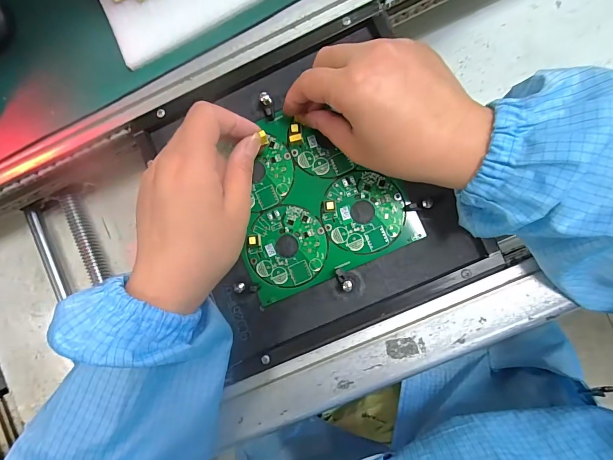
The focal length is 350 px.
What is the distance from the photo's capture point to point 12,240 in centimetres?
42.5

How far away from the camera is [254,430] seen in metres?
0.28

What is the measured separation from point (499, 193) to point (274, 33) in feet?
0.72

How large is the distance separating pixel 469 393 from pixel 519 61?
0.36 metres

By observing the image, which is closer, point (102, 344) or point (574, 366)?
point (102, 344)

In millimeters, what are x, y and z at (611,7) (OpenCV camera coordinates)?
(327, -239, 376)

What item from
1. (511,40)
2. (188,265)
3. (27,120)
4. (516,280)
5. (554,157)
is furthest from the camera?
(511,40)

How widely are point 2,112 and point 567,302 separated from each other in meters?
0.50

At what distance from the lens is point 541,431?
235 millimetres

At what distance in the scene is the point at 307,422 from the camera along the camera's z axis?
39.6cm

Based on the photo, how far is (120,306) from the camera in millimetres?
212

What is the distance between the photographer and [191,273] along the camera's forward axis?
221 mm

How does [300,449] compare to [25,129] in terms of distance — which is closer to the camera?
[25,129]

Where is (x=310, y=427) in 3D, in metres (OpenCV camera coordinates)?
(0.005, 0.220, 0.391)

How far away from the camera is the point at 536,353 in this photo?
39.7 cm

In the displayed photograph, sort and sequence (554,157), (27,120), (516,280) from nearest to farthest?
1. (554,157)
2. (516,280)
3. (27,120)

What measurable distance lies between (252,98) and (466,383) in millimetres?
351

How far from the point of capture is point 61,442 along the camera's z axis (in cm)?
21.5

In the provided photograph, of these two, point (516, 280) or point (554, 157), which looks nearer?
point (554, 157)

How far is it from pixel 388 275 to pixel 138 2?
0.31m

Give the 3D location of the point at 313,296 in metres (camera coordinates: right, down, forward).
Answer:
(0.006, 0.055, 0.290)

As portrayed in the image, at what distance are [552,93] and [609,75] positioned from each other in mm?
29

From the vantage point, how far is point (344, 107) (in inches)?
8.58
